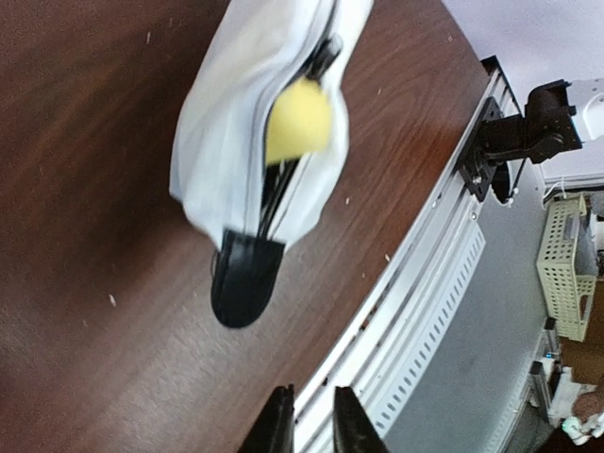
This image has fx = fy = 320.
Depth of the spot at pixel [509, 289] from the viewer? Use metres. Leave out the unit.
0.44
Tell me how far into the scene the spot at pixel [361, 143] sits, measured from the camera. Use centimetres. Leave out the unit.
28
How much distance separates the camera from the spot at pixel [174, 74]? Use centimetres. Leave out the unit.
19
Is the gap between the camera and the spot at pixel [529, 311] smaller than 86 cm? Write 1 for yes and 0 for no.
1
